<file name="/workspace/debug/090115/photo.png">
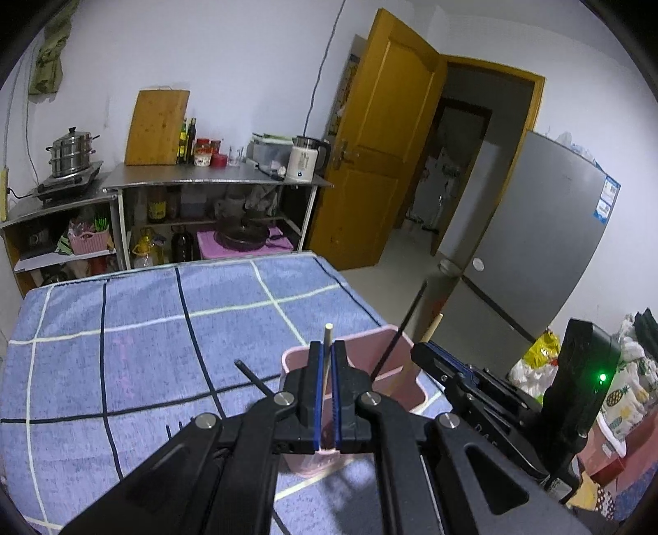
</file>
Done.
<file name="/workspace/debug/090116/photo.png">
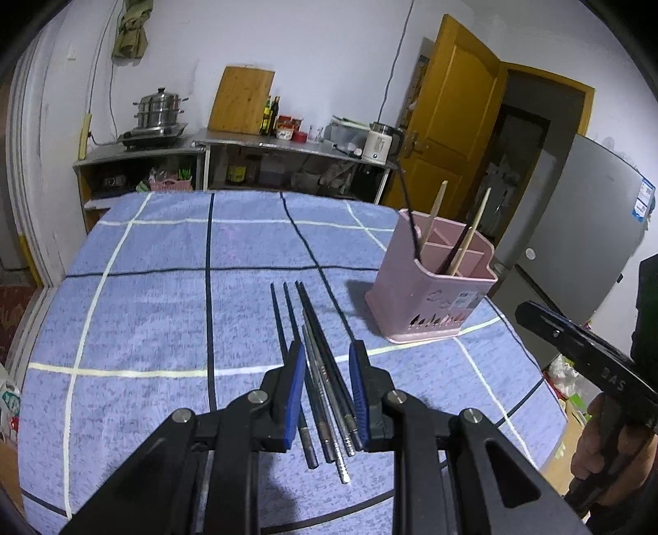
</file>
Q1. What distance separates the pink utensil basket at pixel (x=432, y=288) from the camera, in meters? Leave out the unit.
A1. 0.259

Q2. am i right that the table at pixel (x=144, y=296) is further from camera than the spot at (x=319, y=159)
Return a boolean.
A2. False

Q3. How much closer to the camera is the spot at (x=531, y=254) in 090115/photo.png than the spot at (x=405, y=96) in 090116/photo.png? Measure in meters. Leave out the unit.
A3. 0.668

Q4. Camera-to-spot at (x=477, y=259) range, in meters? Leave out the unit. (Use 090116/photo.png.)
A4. 0.319

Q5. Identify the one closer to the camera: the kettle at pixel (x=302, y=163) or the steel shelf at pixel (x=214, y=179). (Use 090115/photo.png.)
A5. steel shelf

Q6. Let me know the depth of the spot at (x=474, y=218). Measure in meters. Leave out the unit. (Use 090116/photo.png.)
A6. 0.269

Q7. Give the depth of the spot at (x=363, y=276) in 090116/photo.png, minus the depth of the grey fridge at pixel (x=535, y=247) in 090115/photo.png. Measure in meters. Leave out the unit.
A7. -0.352

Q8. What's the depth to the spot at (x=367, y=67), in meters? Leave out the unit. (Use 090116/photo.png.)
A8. 1.236

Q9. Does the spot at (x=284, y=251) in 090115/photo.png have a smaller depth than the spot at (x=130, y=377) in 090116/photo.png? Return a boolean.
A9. False

